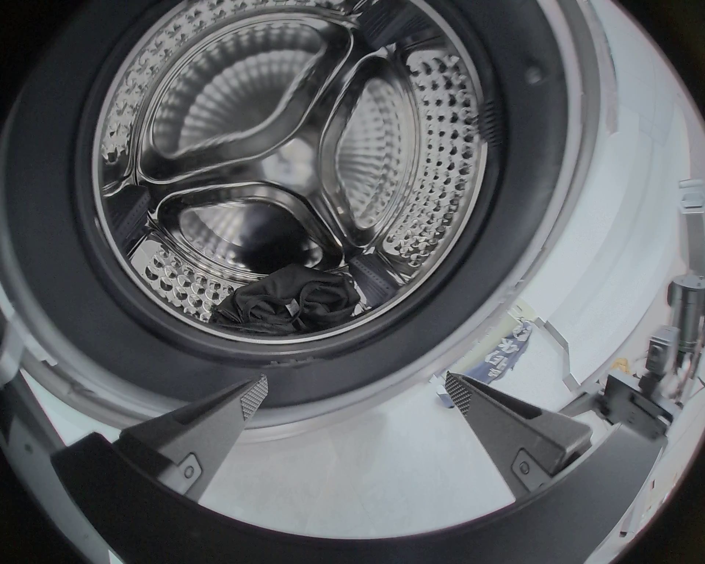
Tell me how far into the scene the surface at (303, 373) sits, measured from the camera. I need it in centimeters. 17.5 centimeters
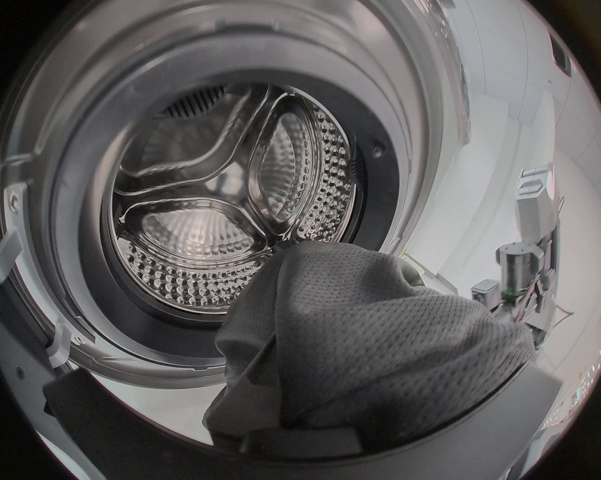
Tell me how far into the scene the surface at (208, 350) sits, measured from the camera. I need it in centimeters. 15.9 centimeters
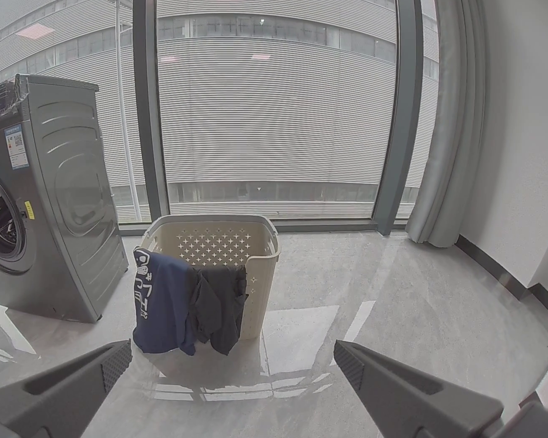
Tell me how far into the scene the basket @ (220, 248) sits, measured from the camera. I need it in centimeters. 75.3 centimeters
